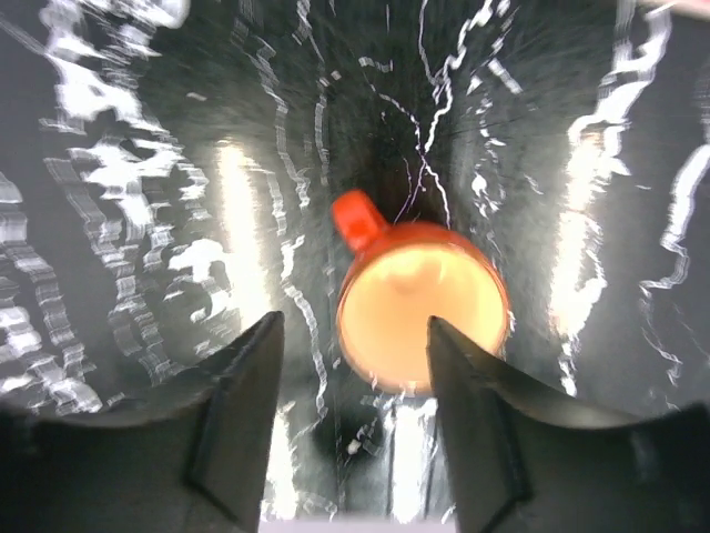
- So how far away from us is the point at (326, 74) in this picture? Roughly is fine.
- Around 18 centimetres.
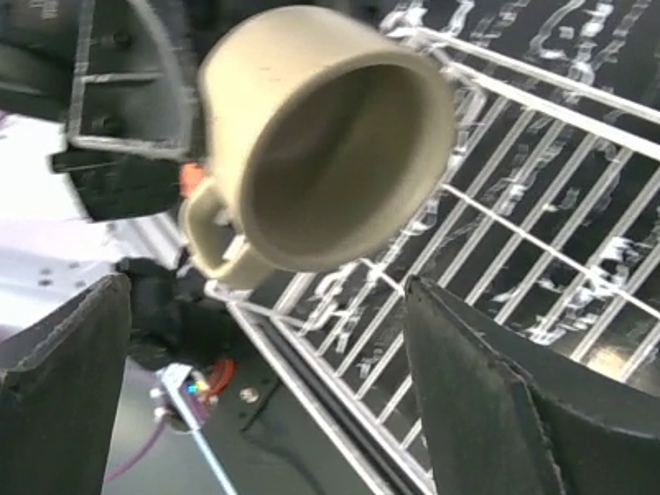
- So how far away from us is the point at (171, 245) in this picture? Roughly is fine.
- Around 77 centimetres.
